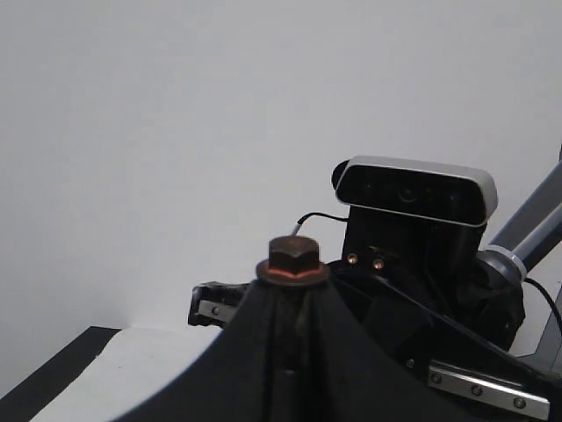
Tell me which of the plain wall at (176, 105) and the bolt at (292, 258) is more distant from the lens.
plain wall
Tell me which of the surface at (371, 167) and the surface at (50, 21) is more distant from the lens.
surface at (50, 21)
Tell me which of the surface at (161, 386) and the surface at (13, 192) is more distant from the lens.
surface at (13, 192)
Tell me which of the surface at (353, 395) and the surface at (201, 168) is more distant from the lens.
surface at (201, 168)
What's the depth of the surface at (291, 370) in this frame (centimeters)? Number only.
9.8
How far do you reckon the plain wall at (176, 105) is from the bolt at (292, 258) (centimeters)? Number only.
59.2
